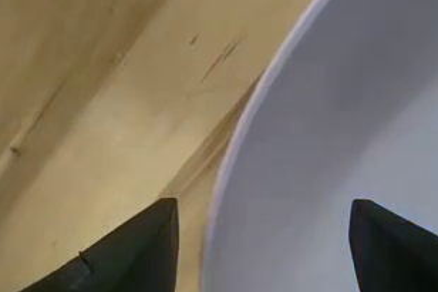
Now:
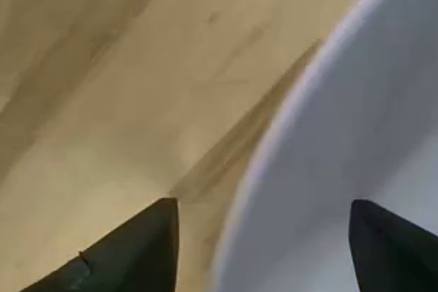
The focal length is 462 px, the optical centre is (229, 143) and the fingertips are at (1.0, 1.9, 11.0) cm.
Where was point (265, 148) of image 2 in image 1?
[237, 138]
